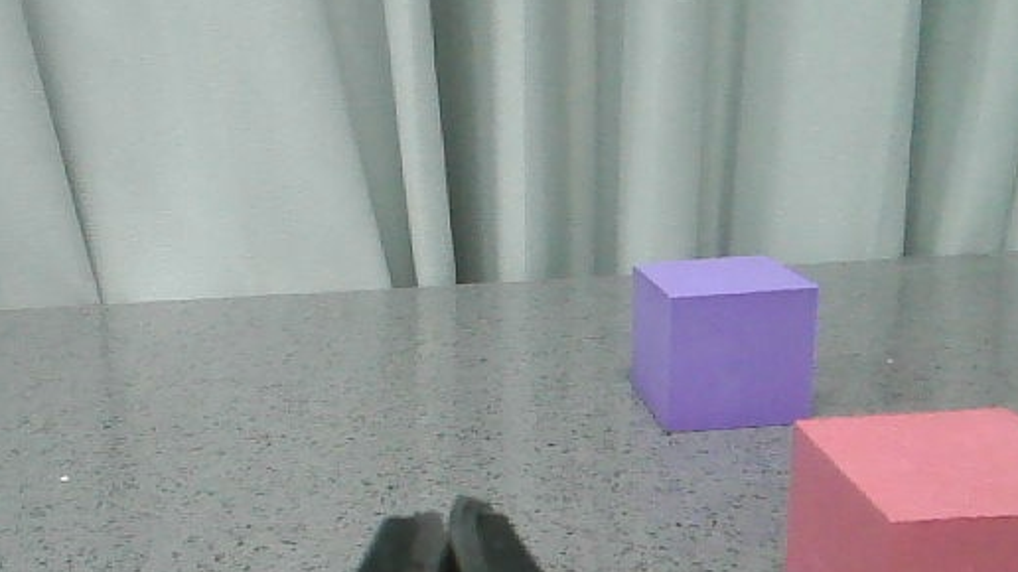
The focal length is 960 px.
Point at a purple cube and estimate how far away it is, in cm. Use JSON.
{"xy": [727, 340], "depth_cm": 39.5}
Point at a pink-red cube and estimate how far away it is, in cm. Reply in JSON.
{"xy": [944, 565], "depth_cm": 21.7}
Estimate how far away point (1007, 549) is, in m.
0.216
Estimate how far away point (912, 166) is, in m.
0.662
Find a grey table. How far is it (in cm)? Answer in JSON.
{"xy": [107, 480], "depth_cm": 39.6}
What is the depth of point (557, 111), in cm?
64.7
